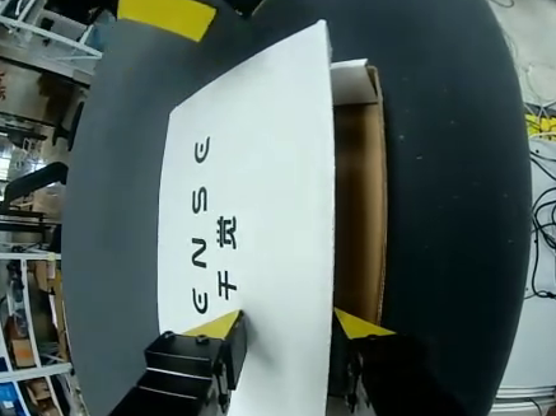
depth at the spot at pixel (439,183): 13.2 cm
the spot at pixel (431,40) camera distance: 13.7 cm
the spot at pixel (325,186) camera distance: 9.9 cm
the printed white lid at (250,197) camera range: 12.5 cm
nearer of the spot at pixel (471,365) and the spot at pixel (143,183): the spot at pixel (471,365)
